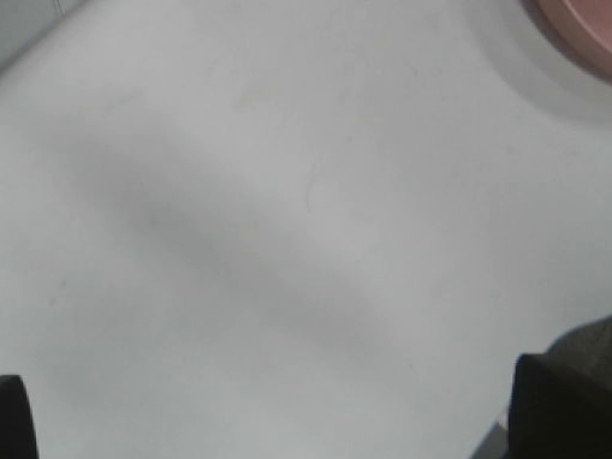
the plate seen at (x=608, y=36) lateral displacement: right: 0.216 metres
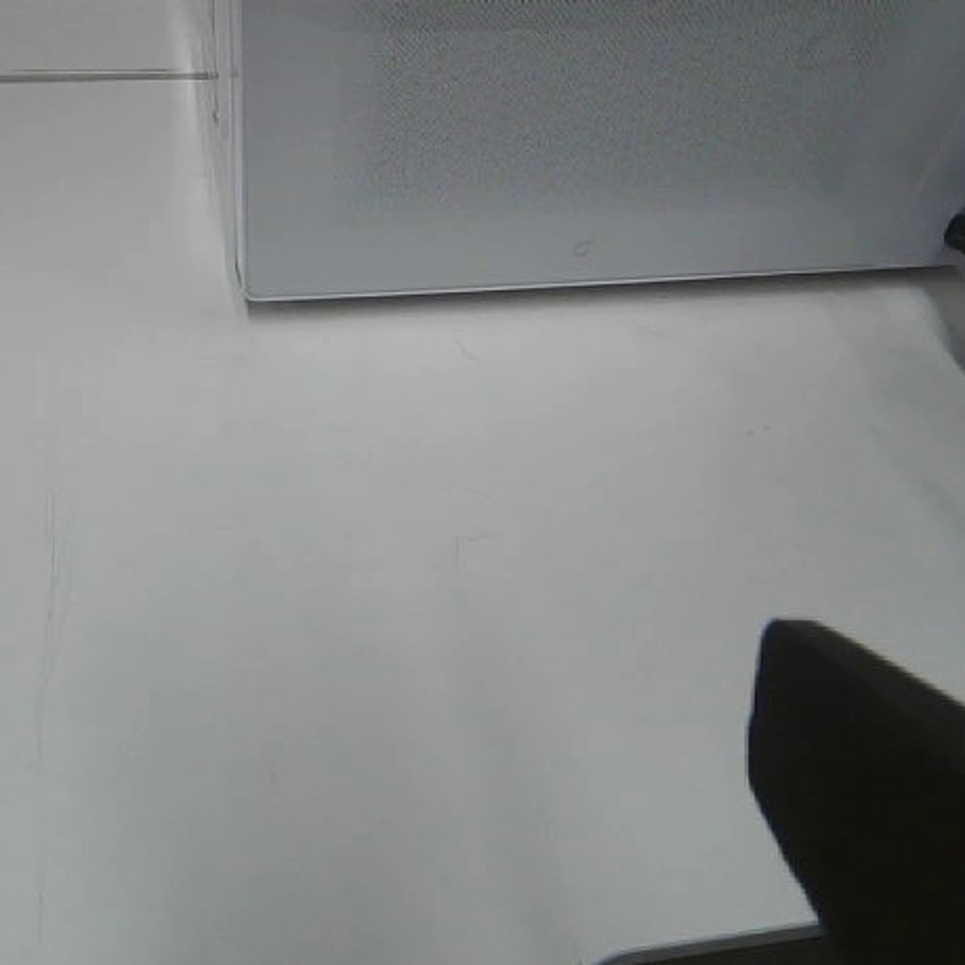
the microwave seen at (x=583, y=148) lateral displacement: right: 0.117 metres
